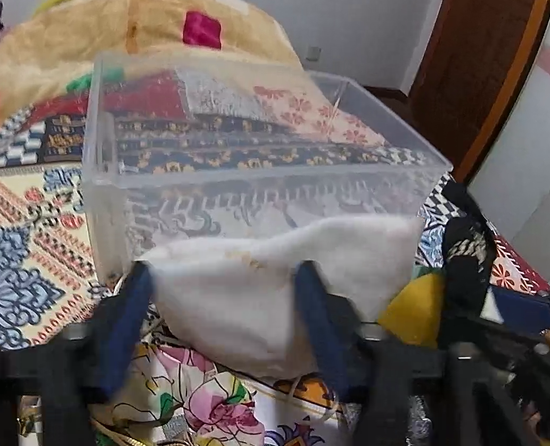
Is point (205, 314) at a shallower depth than point (319, 56)?
Answer:
yes
Find the depth of point (156, 313). Answer in m. Just the number.
Answer:
0.161
Report the depth value at point (380, 15). Answer in m. Just the number.
Answer:
1.631
Given 0.29 meters, is point (56, 9) nearer the camera than that?
Answer:
no
Please report how much more distance separates the camera from point (23, 0) than from point (41, 205). Answer in m. Just the number.
Answer:
0.614
